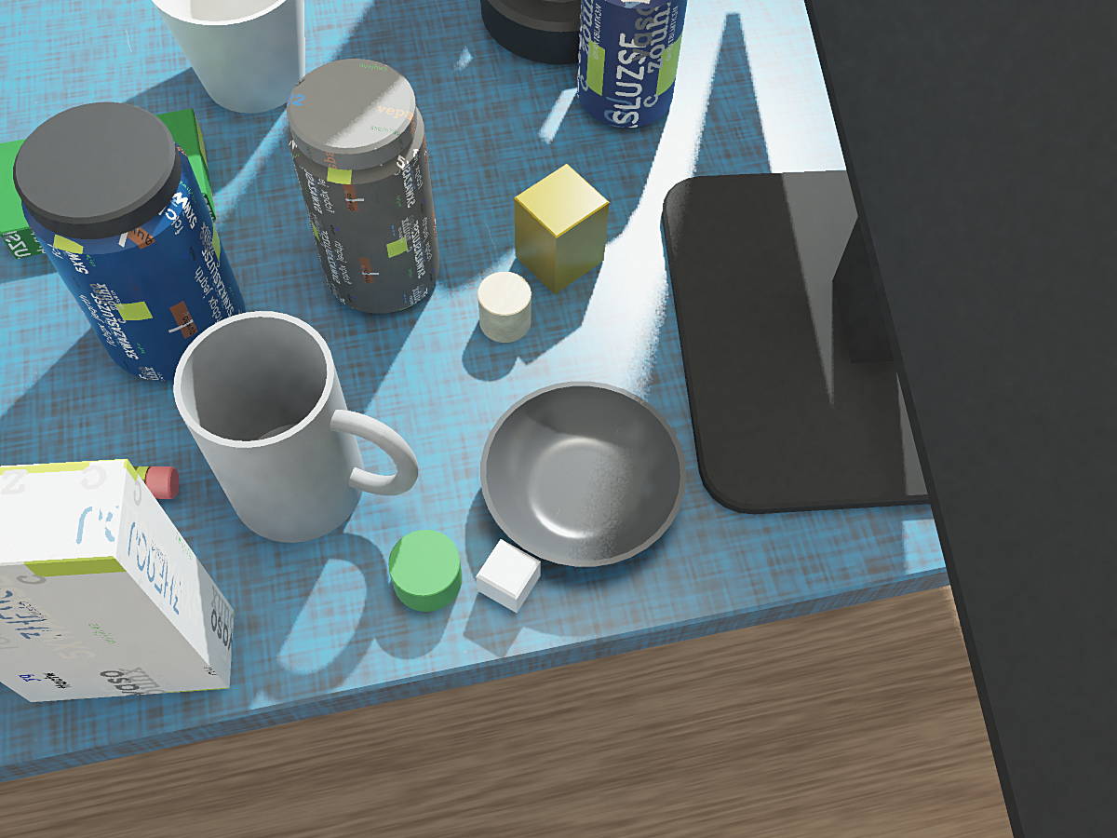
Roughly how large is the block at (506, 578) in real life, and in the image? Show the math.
True size ≈ 2.7 cm
Endpoints: (494, 599), (523, 551)
Apparent size = sqrt((523 - 494)^2 + (599 - 551)^2) = 56 px
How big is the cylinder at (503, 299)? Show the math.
True size ≈ 3.8 cm
Endpoints: (502, 272), (506, 341)
Apparent size = sqrt((506 - 502)^2 + (341 - 272)^2) = 69 px
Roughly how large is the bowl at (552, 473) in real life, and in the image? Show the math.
True size ≈ 10.3 cm
Endpoints: (480, 473), (685, 473)
Apparent size = 685 - 480 = 205 px
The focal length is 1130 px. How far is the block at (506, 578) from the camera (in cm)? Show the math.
Distance = focal length * true size / apparent size = 1130 * 2.7 / 56 = 54.5 cm
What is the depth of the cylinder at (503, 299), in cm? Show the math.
Distance = focal length * true size / apparent size = 1130 * 3.8 / 69 = 62.2 cm
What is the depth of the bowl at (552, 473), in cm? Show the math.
Distance = focal length * true size / apparent size = 1130 * 10.3 / 205 = 56.8 cm
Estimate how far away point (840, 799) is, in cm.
109.9
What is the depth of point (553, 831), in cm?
108.0
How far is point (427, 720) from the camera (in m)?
1.128
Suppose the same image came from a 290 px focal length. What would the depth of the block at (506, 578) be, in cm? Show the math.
Distance = focal length * true size / apparent size = 290 * 2.7 / 56 = 14.0 cm
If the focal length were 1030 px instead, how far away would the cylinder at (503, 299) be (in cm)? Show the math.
Distance = focal length * true size / apparent size = 1030 * 3.8 / 69 = 56.7 cm
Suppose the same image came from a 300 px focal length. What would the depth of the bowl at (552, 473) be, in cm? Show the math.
Distance = focal length * true size / apparent size = 300 * 10.3 / 205 = 15.1 cm
